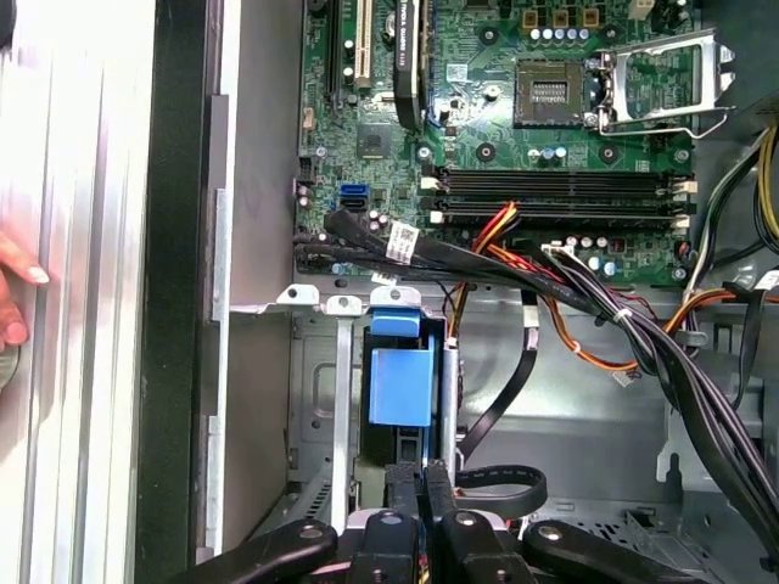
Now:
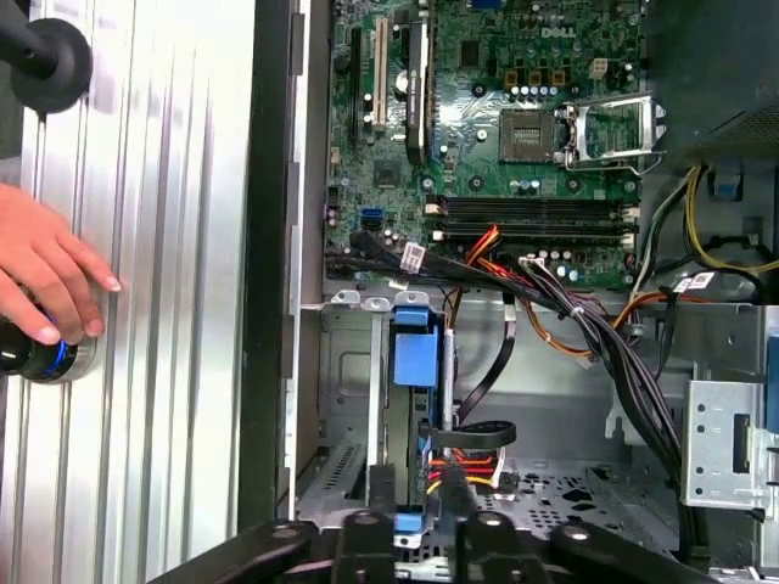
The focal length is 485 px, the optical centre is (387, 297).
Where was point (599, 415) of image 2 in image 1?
[642, 445]
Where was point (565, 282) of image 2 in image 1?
[599, 277]
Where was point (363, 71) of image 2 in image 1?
[343, 13]
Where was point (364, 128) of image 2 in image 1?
[345, 84]
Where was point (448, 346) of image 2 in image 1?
[449, 365]
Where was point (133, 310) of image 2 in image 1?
[65, 312]
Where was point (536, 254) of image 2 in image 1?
[562, 242]
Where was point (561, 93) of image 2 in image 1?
[593, 38]
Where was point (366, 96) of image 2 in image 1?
[347, 43]
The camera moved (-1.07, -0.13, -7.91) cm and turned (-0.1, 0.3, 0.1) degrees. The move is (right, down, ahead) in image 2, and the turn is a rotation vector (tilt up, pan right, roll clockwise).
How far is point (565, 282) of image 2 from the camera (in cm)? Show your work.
Match in image 1: (599, 277)
Lens distortion: small
With the camera's turn undone = (599, 277) rotated by (0.1, -0.3, -0.1) degrees = (596, 276)
Shift in x = 596 - 565 = 31 px
Pixels from centre = 596 - 387 = 209 px
Depth = (focal length * move right - pixels from centre * move ahead) / shift = (485 * (-1.07) - 209 * (-7.91)) / 31 = (-518.95 - (-1653.19)) / 31 = 1134.24 / 31 = 36.6 cm
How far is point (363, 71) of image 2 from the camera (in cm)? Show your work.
Match in image 1: (343, 13)
Lens distortion: small
With the camera's turn undone = (343, 13) rotated by (0.1, -0.3, -0.1) degrees = (340, 12)
Shift in y = 12 - 71 = -59 px
Pixels from centre = 12 - 297 = -285 px
Depth = (focal length * move down - pixels from centre * move ahead) / shift = (485 * (-0.13) - (-285) * (-7.91)) / (-59) = (-63.05 - 2254.35) / (-59) = -2317.4 / (-59) = 39.3 cm
